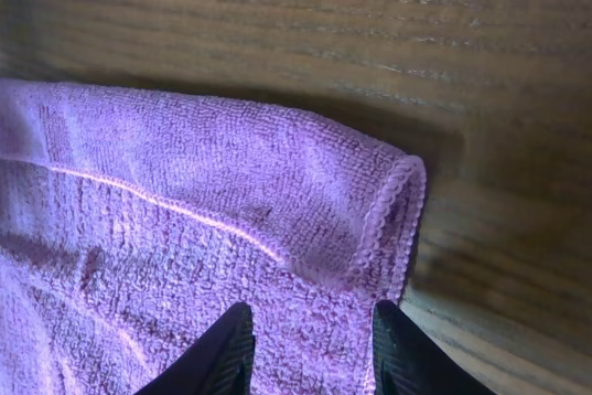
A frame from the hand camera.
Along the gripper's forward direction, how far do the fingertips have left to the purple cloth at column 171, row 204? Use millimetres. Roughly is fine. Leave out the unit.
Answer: 53
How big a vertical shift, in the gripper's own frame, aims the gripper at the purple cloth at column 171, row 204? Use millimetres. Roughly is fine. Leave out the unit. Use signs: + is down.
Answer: -10
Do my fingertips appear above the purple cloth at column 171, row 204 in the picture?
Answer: no
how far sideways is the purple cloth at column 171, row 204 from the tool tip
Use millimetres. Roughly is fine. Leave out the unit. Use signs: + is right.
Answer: -54
